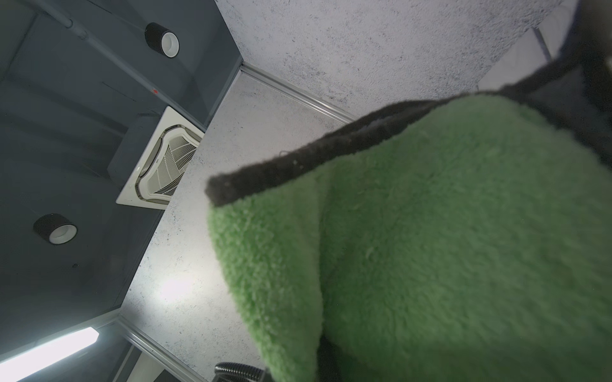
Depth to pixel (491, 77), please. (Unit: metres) 0.381 metres
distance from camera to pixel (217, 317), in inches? 28.3 inches
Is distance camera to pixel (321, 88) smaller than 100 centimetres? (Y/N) Y
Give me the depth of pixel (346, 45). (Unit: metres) 0.487 metres
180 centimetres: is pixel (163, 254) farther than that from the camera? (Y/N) N
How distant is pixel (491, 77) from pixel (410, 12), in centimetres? 18.1 centimetres
